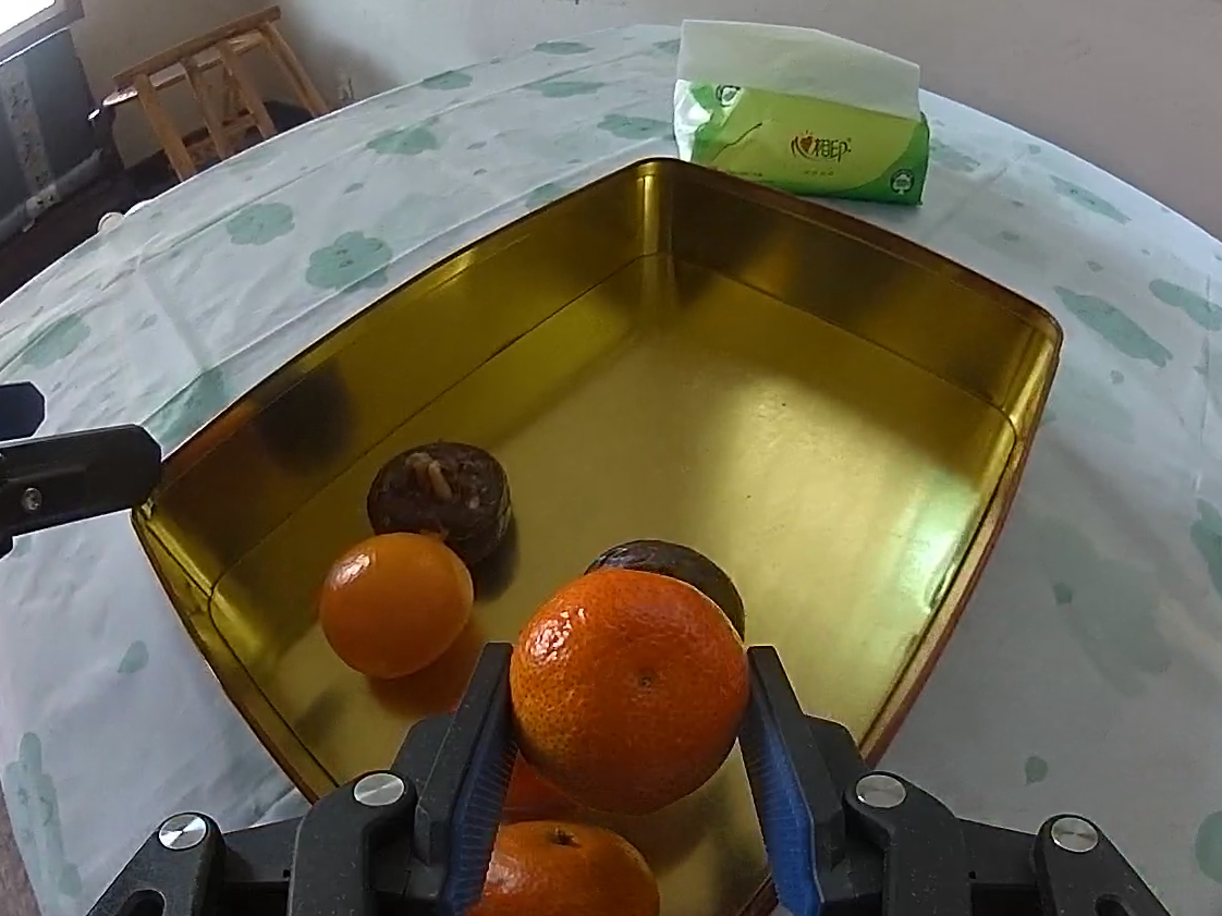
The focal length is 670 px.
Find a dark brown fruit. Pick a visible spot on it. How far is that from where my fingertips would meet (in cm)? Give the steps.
Where the fingertips would meet: at (631, 672), depth ≈ 12.9 cm
Dark brown fruit: at (444, 490), depth ≈ 17.2 cm
Forward = object depth − fingertip depth = 17.2 − 12.9 = 4.3 cm
Right of the fingertips ≈ -4.9 cm
Down from the fingertips ≈ -3.6 cm
Total distance = √(forward² + right² + down²) = √(4.3² + (-4.9)² + (-3.6)²) = 7.4 cm
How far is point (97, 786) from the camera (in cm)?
13.7
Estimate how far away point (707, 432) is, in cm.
21.8
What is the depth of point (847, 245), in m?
0.225
